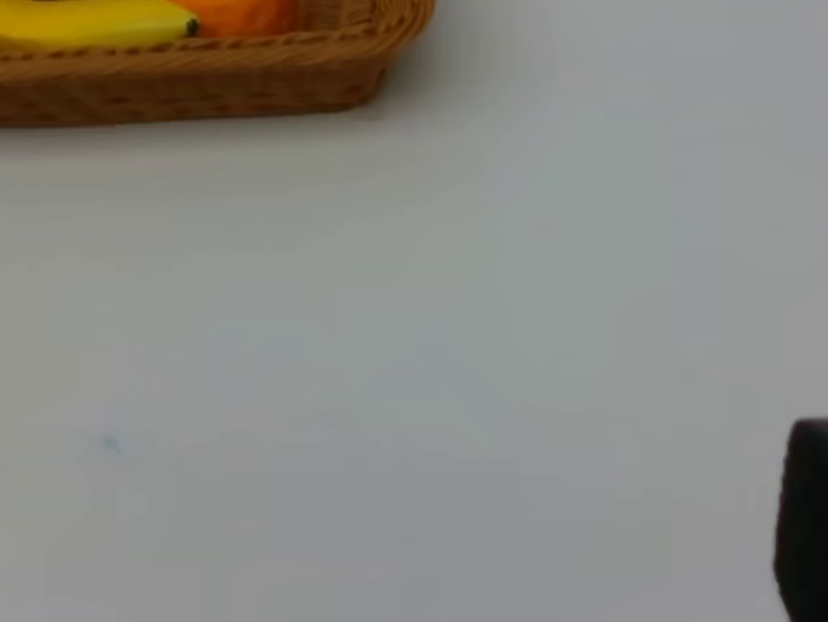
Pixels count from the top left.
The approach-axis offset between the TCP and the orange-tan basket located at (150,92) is 0.420 metres.
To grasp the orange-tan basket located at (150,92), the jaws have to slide left.
